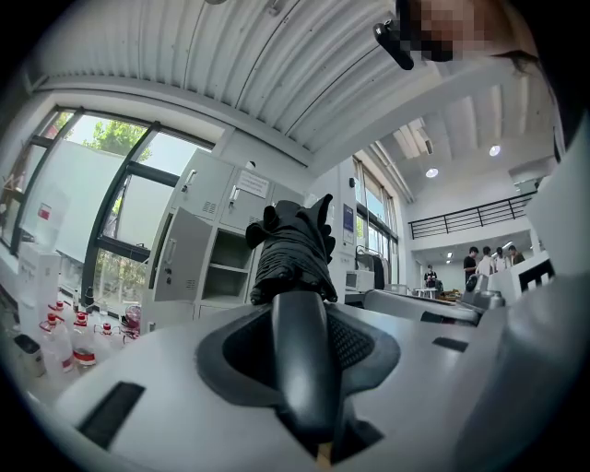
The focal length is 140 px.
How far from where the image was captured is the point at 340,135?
142.4cm

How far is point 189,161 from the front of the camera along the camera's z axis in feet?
2.244

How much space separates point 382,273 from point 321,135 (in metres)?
2.370

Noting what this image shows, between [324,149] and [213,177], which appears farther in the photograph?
[324,149]

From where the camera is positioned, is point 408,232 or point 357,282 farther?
point 408,232

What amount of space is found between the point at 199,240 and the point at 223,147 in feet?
3.733

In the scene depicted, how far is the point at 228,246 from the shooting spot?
1103 mm

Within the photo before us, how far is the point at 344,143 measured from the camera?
1370 millimetres

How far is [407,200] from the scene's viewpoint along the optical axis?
5.489 meters

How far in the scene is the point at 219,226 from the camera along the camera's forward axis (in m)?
0.754

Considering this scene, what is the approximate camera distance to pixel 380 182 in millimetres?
4622

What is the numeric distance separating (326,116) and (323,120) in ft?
0.214

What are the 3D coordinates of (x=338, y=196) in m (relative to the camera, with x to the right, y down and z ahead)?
(0.729, -0.646, 2.225)

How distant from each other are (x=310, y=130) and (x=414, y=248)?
625.1 centimetres

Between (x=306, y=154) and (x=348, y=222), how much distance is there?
1.279 metres

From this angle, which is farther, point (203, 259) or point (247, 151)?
point (247, 151)

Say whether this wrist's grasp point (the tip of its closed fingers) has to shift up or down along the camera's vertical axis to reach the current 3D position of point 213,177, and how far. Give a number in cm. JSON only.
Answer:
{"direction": "up", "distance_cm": 41.9}

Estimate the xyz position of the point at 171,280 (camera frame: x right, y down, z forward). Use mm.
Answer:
(-532, 195, 463)

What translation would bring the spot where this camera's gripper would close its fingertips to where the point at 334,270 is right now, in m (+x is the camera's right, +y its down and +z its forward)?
(0.330, 0.253, 1.052)

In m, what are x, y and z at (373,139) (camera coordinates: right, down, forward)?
(0.864, -1.054, 1.232)

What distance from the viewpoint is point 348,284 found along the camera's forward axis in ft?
5.331

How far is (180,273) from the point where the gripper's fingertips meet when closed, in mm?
678

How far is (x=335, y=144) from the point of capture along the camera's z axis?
1497mm

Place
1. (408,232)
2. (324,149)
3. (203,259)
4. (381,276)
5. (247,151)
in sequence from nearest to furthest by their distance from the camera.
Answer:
(203,259)
(247,151)
(324,149)
(381,276)
(408,232)

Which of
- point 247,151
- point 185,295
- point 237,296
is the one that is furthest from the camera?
point 247,151

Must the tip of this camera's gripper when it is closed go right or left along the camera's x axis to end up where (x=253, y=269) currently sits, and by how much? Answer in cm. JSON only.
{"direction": "left", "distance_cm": 26.6}

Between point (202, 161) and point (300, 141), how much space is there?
144.8 cm
